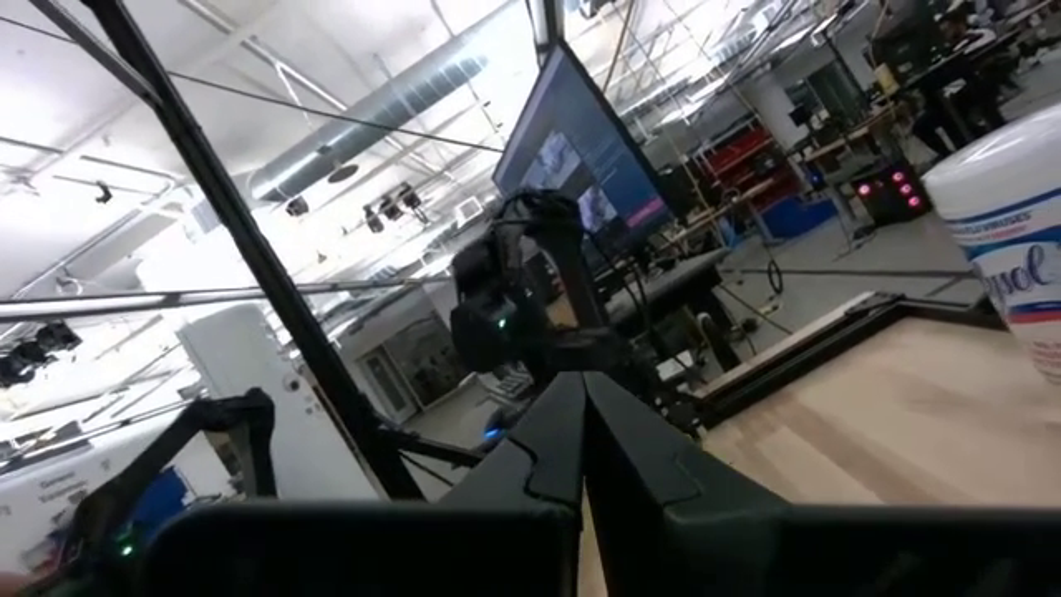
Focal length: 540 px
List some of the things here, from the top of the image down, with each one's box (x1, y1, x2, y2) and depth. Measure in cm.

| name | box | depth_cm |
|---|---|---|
| metal air duct | [250, 2, 519, 202] | 388.0 |
| computer monitor | [494, 43, 673, 269] | 123.9 |
| white plastic canister | [925, 106, 1061, 385] | 31.8 |
| black computer tower | [850, 159, 932, 226] | 493.2 |
| blue plastic bin | [761, 196, 836, 239] | 569.8 |

